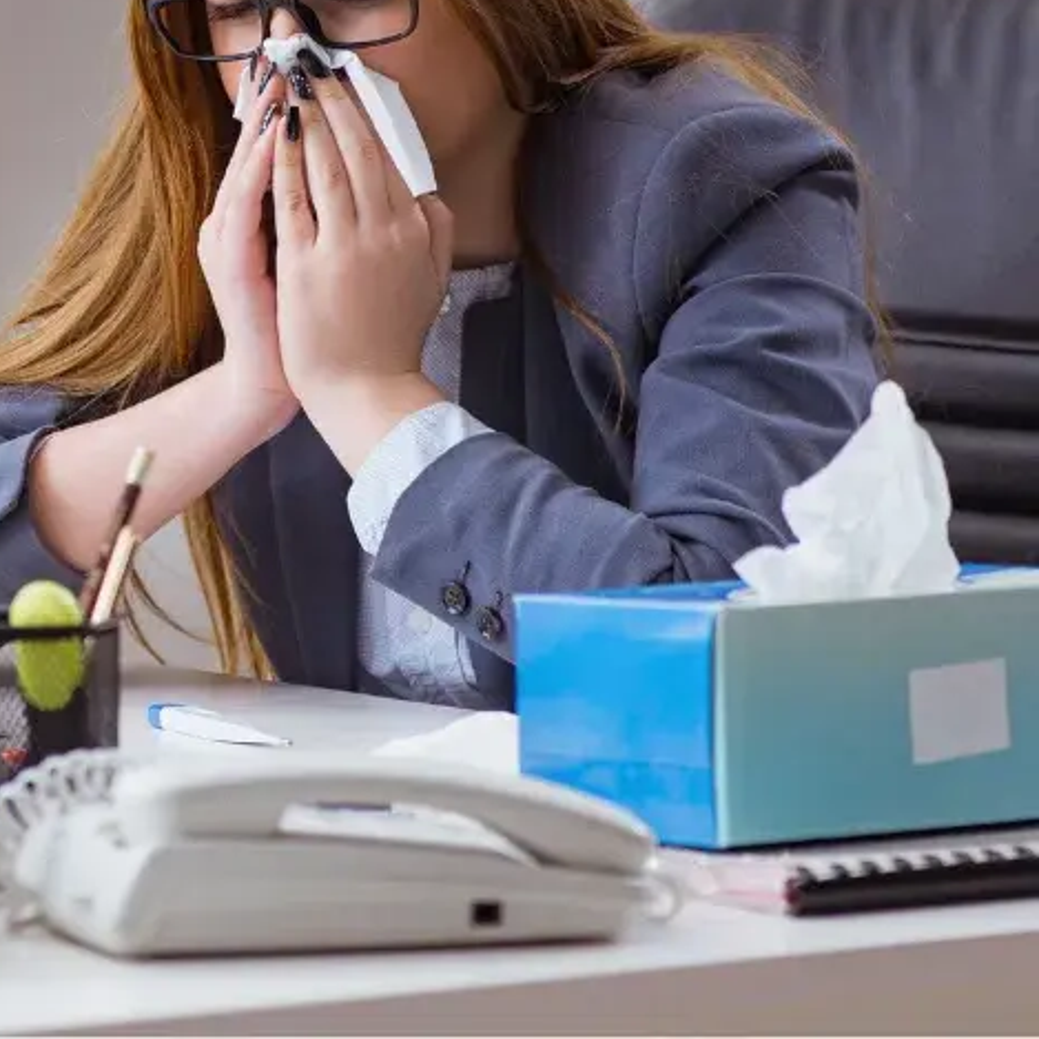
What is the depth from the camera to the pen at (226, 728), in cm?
256.4
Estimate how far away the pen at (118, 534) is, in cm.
237.7
